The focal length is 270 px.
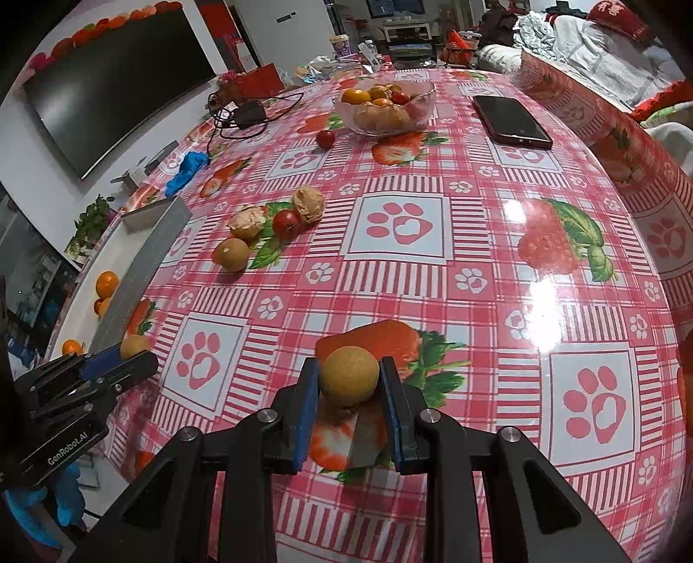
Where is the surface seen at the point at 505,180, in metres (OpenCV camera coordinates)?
(0.133, -0.098, 0.184)

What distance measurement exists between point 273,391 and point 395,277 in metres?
0.10

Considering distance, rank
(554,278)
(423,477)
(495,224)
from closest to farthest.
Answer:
(423,477) → (554,278) → (495,224)

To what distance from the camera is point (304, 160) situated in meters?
0.28

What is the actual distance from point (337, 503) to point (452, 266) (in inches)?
5.75

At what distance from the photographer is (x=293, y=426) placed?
0.238 ft

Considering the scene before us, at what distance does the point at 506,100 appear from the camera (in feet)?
0.85

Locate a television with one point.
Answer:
(117, 82)

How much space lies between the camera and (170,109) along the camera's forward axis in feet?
5.08

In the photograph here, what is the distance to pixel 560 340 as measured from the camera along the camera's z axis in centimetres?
11.1

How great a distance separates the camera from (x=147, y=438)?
0.14 m

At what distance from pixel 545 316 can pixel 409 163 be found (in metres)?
0.18

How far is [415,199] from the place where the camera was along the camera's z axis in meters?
0.19

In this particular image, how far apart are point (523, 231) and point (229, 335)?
0.709 ft

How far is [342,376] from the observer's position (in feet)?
0.34

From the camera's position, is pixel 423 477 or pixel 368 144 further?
pixel 368 144

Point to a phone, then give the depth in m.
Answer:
(511, 121), 0.223 m

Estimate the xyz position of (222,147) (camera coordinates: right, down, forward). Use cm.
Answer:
(-24.6, -29.0, 41.9)

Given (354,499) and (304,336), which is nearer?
(354,499)
